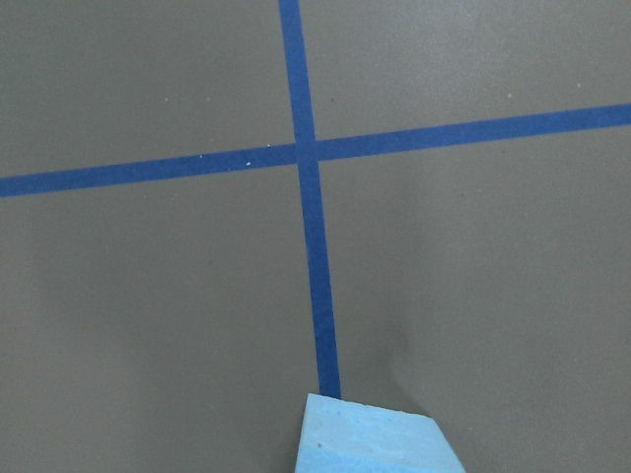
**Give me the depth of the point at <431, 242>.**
0.22 meters

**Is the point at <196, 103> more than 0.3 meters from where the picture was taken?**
no

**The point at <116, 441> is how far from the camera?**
0.22 meters

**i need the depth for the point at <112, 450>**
0.22 meters

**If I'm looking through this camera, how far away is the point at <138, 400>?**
0.22 meters

